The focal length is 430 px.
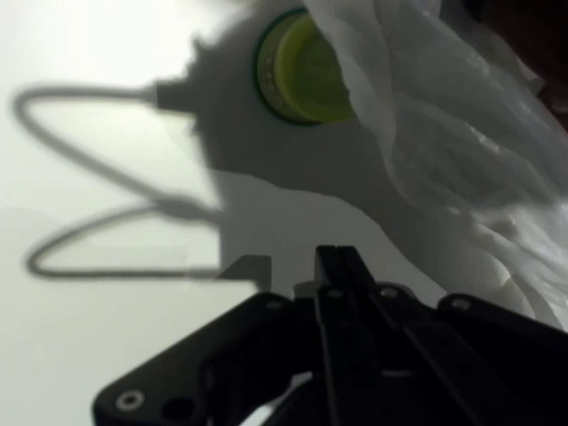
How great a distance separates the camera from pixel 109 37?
18.8cm

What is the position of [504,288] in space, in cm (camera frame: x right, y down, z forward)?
(12.6, 4.3, 25.6)

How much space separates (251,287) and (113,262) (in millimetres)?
74

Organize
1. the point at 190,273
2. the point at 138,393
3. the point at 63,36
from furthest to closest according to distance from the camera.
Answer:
the point at 190,273, the point at 63,36, the point at 138,393

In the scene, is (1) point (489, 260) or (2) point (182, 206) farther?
(1) point (489, 260)

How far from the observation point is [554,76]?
0.598 feet

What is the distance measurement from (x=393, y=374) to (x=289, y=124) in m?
0.139

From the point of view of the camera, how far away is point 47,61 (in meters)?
0.187

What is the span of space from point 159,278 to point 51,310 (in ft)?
0.197

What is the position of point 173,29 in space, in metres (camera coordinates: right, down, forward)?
(-0.049, -0.081, 0.190)

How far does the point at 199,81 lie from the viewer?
0.199 m

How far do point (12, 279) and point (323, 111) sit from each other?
0.178 meters

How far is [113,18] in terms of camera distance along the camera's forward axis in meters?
0.186

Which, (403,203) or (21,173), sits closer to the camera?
(21,173)

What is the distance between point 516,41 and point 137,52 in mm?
161

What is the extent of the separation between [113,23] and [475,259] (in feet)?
0.719

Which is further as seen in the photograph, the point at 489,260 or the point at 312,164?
the point at 489,260

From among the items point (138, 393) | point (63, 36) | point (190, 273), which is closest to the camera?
point (138, 393)

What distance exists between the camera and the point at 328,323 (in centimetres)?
10.6

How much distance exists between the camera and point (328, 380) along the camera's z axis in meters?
0.085

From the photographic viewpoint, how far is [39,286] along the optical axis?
21.9cm

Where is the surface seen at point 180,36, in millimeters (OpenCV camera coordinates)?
(-46, -79, 192)

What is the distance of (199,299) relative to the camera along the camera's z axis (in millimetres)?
233
